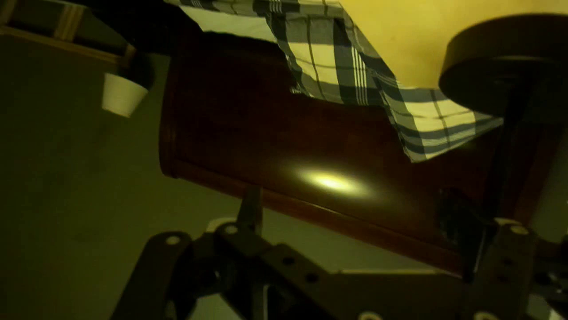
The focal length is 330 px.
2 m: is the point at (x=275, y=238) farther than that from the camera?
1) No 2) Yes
1) No
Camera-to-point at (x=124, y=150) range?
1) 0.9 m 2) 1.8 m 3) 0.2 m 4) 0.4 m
2) 1.8 m
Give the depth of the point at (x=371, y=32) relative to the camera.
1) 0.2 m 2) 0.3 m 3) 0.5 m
2) 0.3 m
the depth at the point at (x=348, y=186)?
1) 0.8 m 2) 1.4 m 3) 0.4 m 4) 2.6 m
2) 1.4 m
